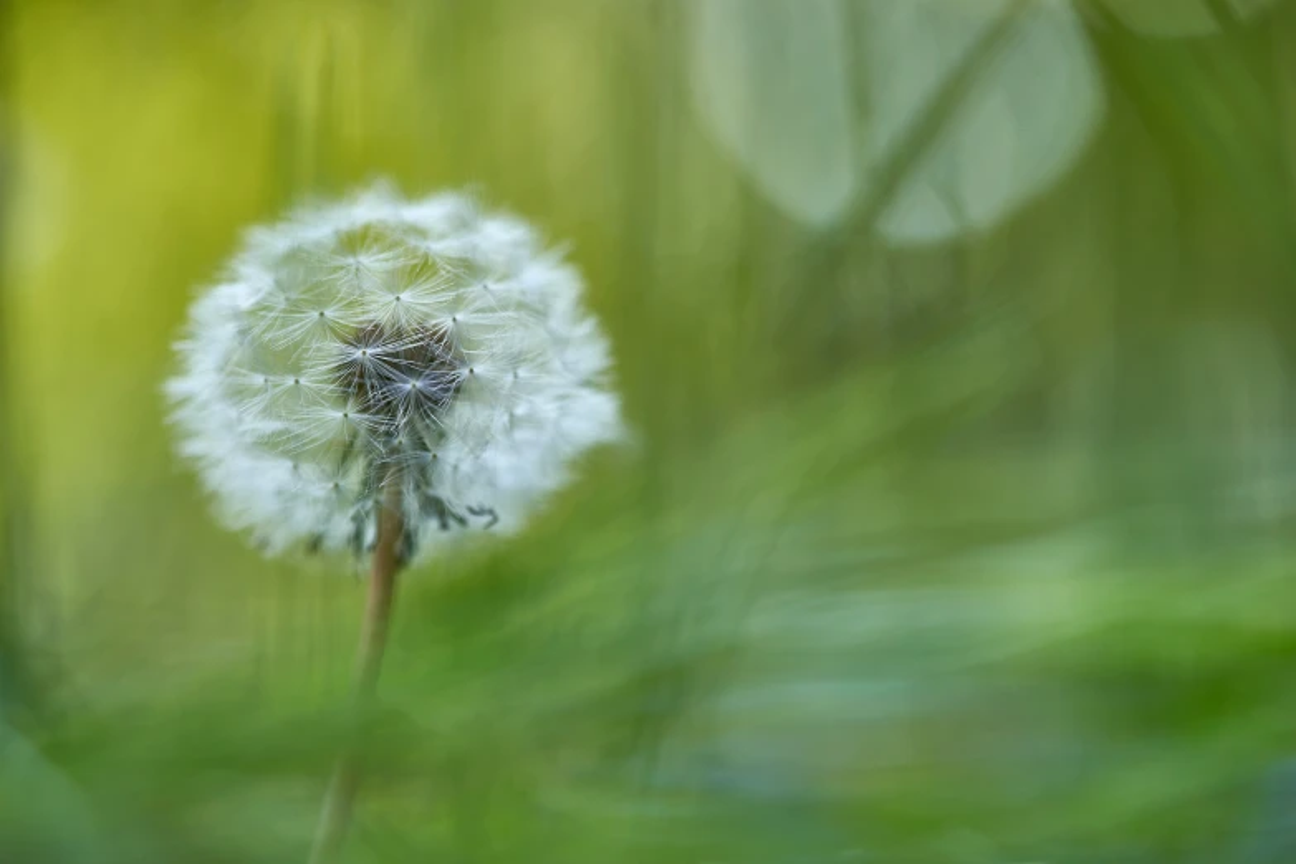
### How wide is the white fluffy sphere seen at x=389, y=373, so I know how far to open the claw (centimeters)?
Around 4.8 cm.

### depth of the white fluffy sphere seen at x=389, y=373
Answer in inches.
Around 6.8 in.

